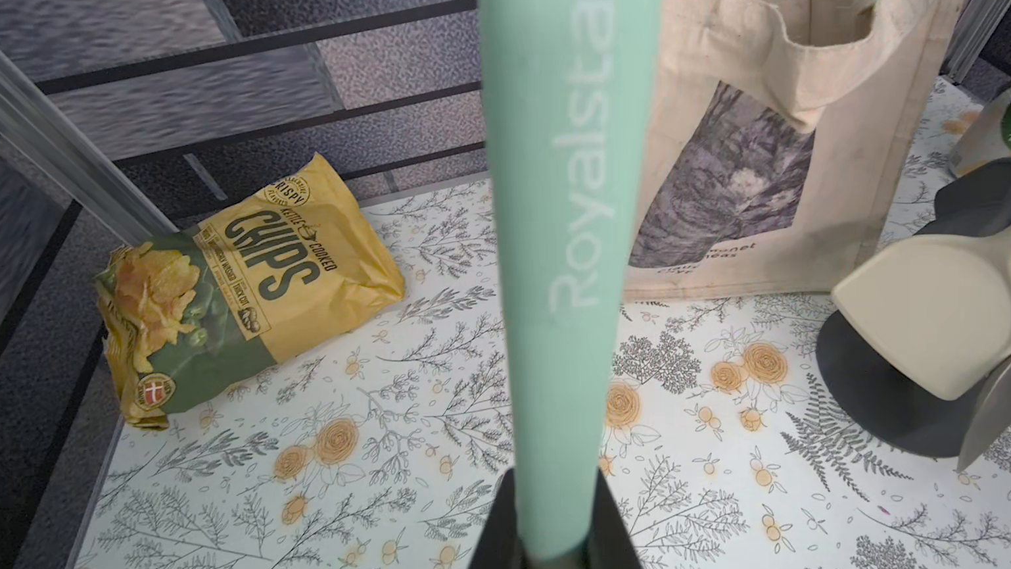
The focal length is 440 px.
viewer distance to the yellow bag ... 408 mm.
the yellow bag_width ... 162 mm.
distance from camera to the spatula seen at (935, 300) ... 305 mm.
